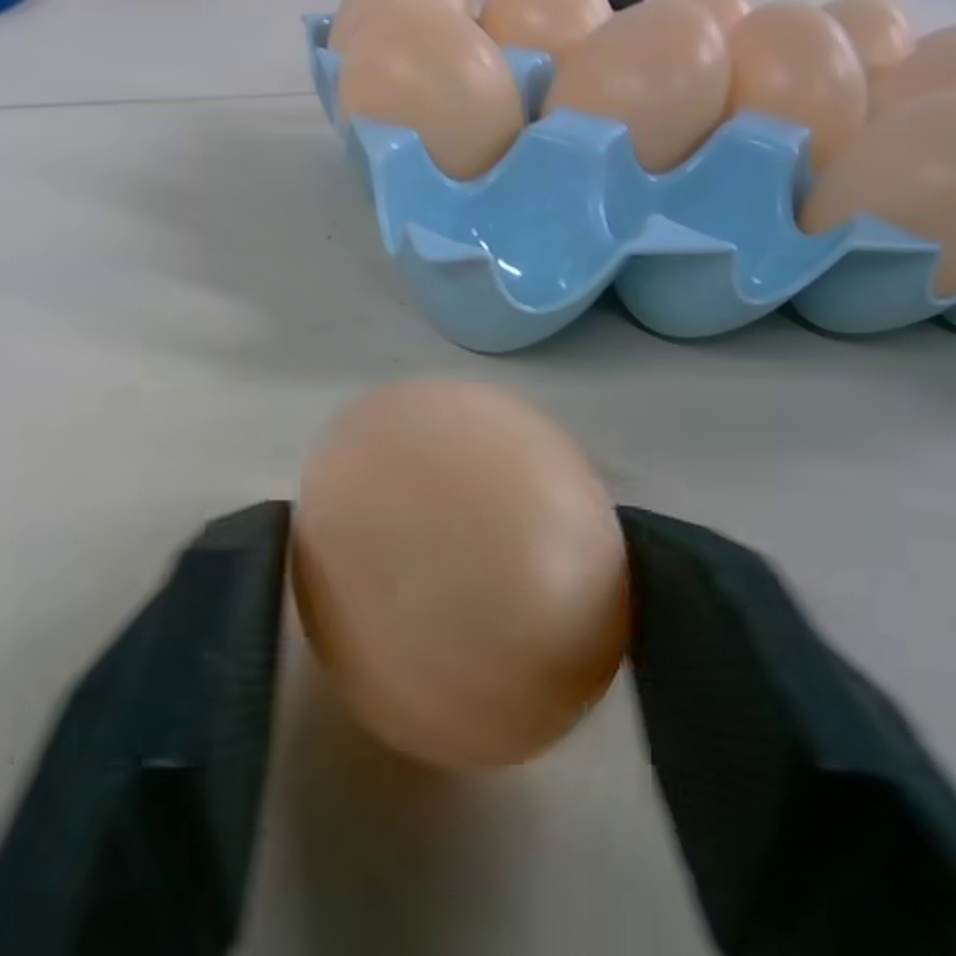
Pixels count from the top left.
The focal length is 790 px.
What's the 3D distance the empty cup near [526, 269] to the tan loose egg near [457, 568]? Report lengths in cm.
That's roughly 8.9 centimetres.

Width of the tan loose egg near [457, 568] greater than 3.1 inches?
No

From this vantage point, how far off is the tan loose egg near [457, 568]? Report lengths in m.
Depth: 0.084 metres.

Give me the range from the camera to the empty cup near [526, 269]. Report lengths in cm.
About 15.4 centimetres from the camera.

